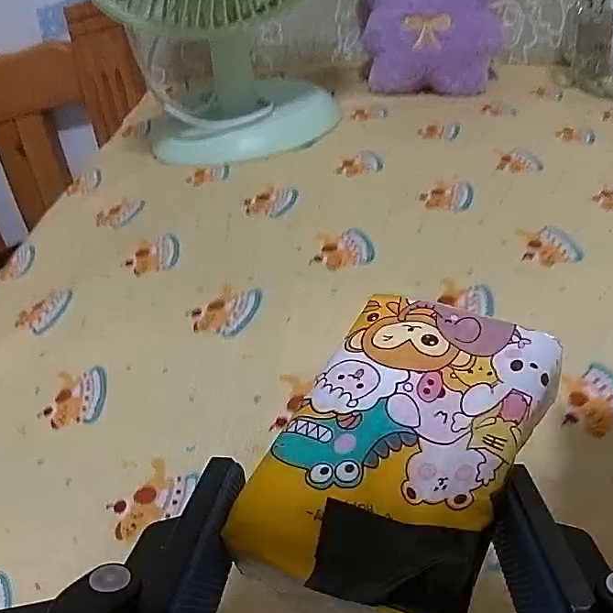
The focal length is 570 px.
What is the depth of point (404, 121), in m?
0.466
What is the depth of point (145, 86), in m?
0.601
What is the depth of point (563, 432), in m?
0.208
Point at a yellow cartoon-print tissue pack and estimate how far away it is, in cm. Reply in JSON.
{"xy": [368, 501], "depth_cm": 9.9}
